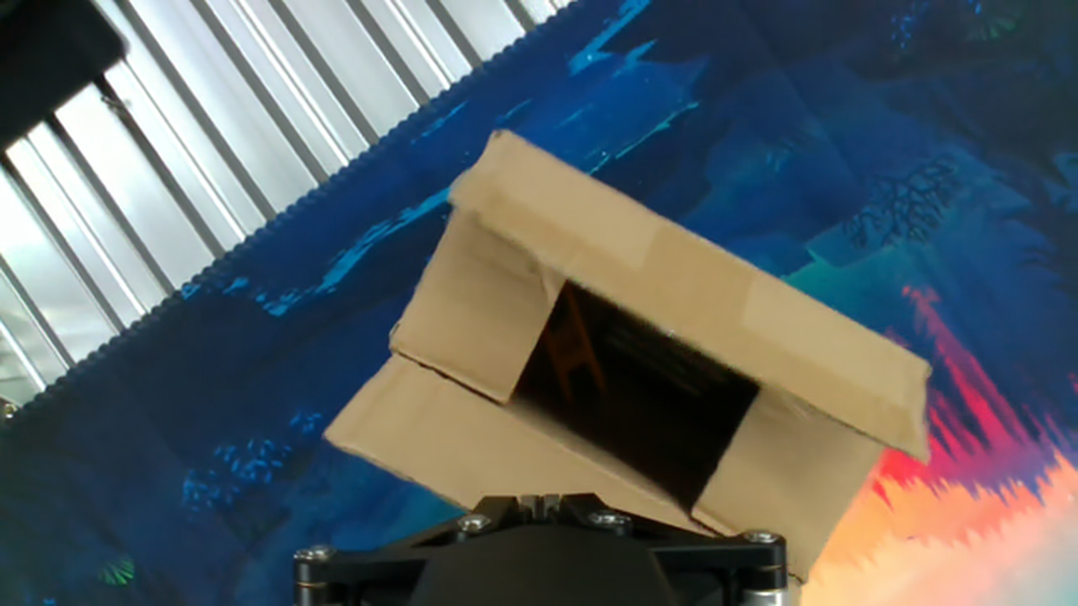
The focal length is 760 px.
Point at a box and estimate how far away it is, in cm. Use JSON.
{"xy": [615, 367], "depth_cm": 44.9}
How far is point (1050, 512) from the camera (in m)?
0.46
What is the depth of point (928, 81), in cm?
45.8
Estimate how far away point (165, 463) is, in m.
0.48
